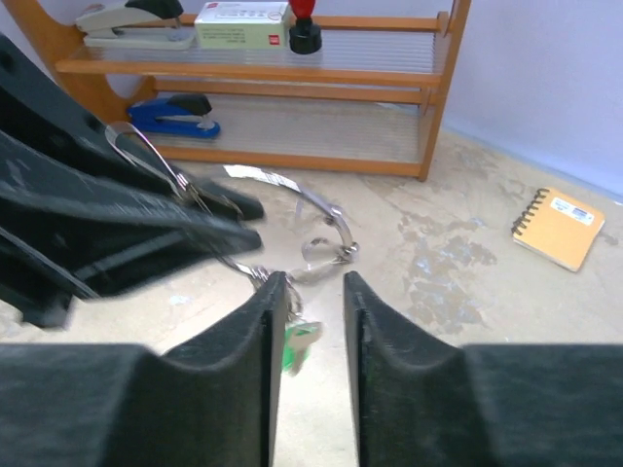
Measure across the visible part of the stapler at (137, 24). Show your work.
Actual size ≈ 14.0 cm
Edges: (76, 24), (181, 24)
Apparent size = 181 - 76 = 105 px
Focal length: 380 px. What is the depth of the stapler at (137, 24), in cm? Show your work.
Distance from the camera = focal length * actual size / apparent size = 380 * 14.0 / 105 = 50.7 cm
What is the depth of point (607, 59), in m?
0.446
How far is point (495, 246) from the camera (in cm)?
47.5
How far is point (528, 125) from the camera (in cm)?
55.5
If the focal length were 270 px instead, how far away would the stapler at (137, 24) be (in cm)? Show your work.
Distance from the camera = focal length * actual size / apparent size = 270 * 14.0 / 105 = 36.0 cm
